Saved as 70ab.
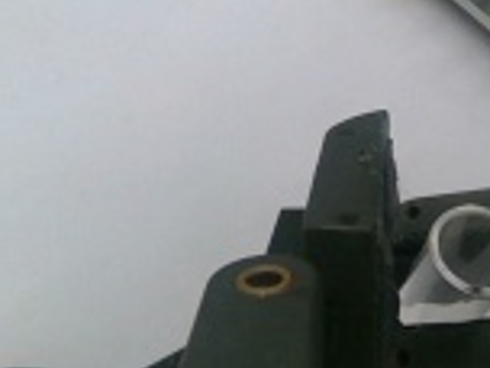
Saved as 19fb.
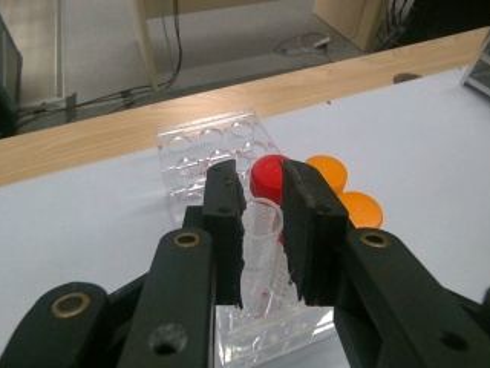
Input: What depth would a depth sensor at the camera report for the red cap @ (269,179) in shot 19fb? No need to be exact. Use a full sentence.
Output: The red cap @ (269,179) in shot 19fb is at a depth of 13 cm.
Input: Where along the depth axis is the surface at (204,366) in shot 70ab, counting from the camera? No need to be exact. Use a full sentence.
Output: In camera coordinates, the surface at (204,366) in shot 70ab has a depth of 6 cm.
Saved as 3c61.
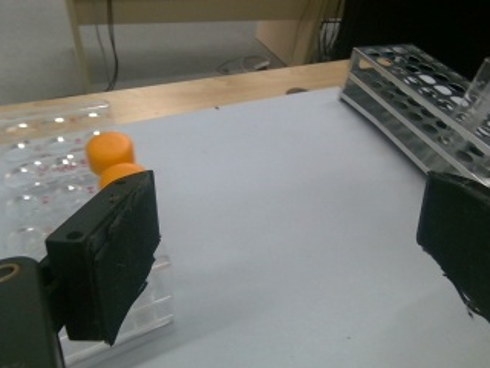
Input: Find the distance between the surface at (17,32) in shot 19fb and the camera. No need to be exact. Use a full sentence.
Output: The estimated depth of the surface at (17,32) in shot 19fb from the camera is 193 cm.
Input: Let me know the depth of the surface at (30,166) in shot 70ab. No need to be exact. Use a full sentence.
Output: The camera sees the surface at (30,166) in shot 70ab at a depth of 29 cm.
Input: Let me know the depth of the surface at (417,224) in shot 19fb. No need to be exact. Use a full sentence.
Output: The surface at (417,224) in shot 19fb appears at a camera distance of 28 cm.
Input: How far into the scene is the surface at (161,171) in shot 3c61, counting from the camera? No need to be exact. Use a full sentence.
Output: Relative to the camera, the surface at (161,171) in shot 3c61 sits at a depth of 32 cm.
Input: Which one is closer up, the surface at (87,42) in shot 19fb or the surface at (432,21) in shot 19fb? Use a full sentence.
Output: Of the surface at (87,42) in shot 19fb and the surface at (432,21) in shot 19fb, the shallower in depth is the surface at (432,21) in shot 19fb.
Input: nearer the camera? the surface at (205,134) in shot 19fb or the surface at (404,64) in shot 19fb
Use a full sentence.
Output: Comparing how far the surface at (205,134) in shot 19fb and the surface at (404,64) in shot 19fb are from the camera, the nearer is the surface at (205,134) in shot 19fb.
